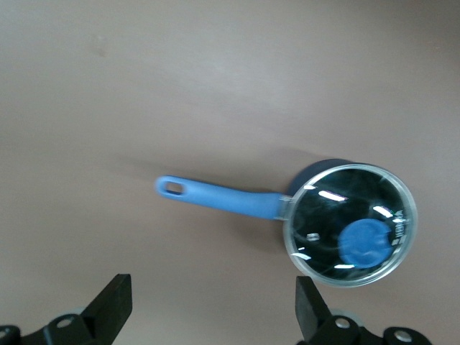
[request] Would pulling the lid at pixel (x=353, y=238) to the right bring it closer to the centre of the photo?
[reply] no
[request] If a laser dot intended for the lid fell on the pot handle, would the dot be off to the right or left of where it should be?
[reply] left
